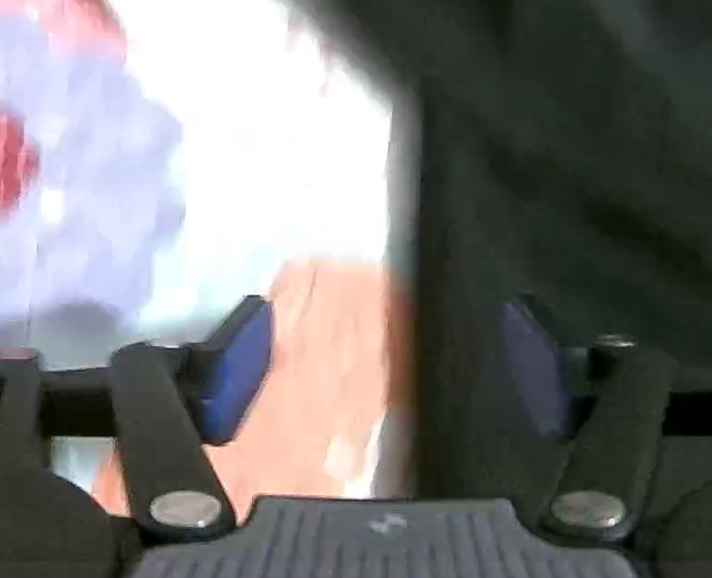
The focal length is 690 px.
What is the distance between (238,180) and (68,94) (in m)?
0.08

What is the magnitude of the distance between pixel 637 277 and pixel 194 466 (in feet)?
0.90

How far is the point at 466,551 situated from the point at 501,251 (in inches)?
9.17

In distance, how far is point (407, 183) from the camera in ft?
0.93

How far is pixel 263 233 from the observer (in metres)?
0.25

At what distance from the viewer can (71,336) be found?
0.672 feet

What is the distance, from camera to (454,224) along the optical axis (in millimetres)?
281

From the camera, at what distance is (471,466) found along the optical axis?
222 mm

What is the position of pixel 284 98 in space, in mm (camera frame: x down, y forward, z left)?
(-80, 285, 31)

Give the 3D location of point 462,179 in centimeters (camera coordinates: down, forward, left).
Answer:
(-4.8, 29.6, -4.7)

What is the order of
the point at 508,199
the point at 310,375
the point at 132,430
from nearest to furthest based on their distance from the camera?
the point at 132,430 < the point at 310,375 < the point at 508,199

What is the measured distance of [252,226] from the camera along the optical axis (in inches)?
9.72

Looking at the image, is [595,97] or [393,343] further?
[595,97]

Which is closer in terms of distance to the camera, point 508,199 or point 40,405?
point 40,405

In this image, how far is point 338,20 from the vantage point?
0.33m

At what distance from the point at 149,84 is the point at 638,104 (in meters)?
0.24

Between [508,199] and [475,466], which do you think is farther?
[508,199]

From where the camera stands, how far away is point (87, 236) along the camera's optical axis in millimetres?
224

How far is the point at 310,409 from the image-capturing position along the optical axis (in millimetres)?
216

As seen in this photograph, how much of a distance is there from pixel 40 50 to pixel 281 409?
0.18 m

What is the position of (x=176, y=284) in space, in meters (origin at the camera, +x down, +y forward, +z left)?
(0.000, 0.226, 0.060)

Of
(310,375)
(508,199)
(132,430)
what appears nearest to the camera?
(132,430)
